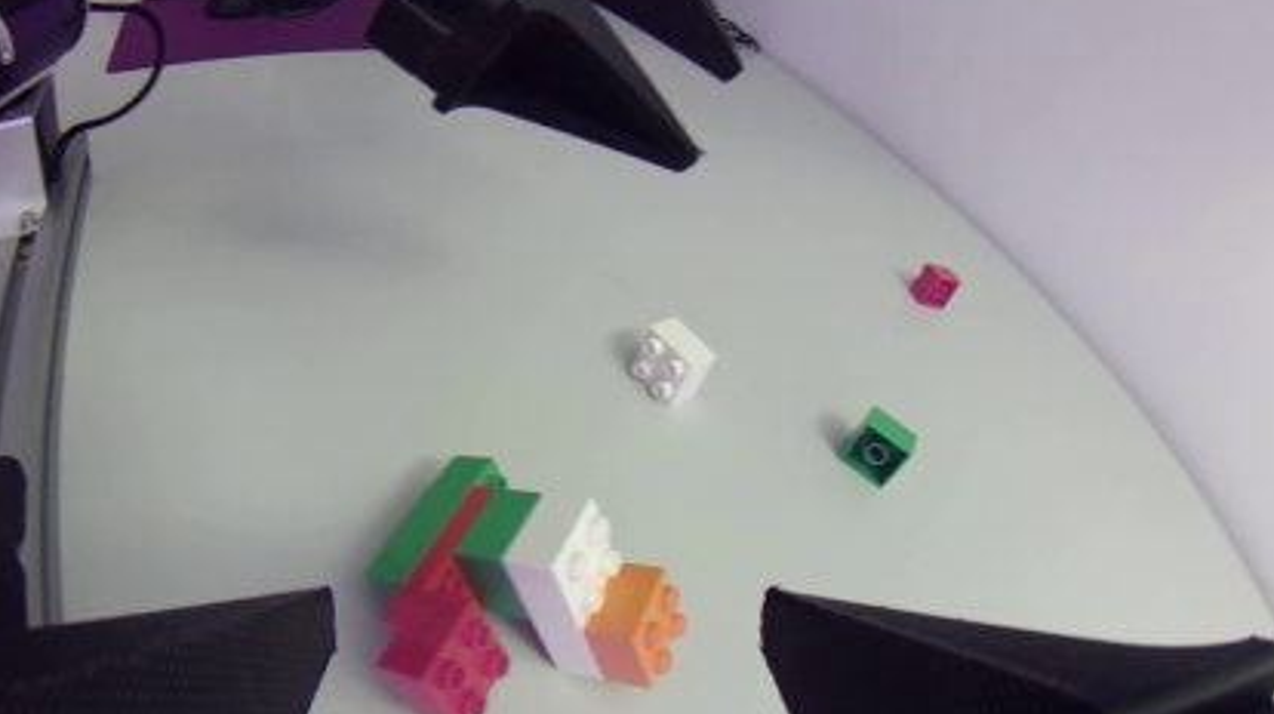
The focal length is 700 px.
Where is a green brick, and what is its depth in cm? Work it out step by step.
Location: (472, 472)
Endpoints: (370, 580), (490, 460)
Size in the image = √((490 − 370)² + (580 − 460)²) = 170 px
Real size ≈ 6.2 cm
Distance from the camera = focal length × real size ÷ size in the image = 700 × 6.2 ÷ 170 = 25.5 cm
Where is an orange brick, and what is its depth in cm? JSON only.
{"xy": [635, 629], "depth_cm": 21.9}
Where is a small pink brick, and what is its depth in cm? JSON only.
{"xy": [937, 281], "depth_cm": 50.3}
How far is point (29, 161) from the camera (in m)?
0.267
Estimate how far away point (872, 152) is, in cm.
75.8
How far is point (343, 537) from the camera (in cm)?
26.5
